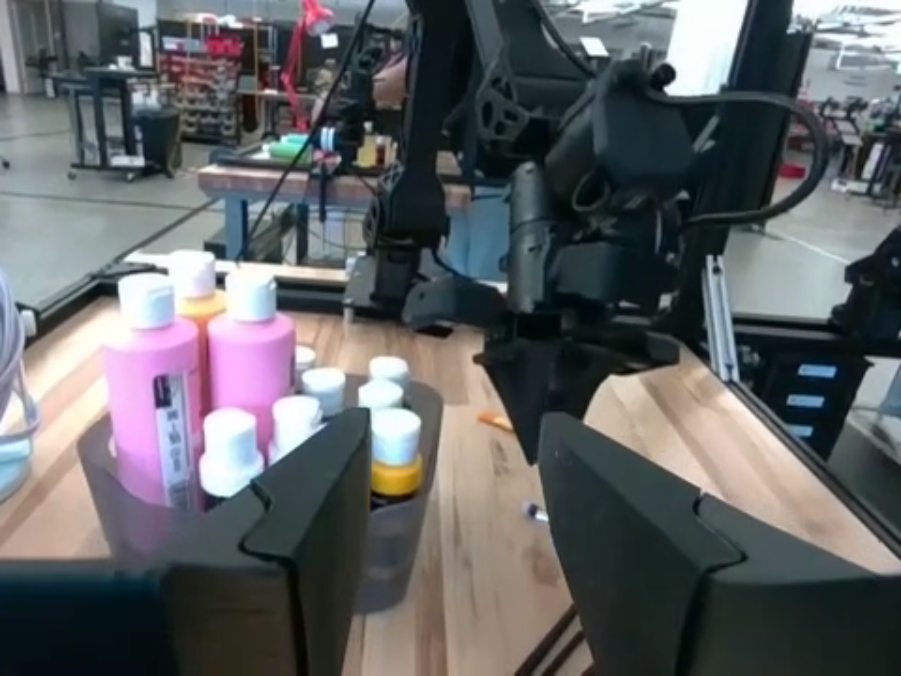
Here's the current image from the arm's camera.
Q: Do you know how far the fingertips are from the tray at (391,553) in m? Number only.
A: 0.234
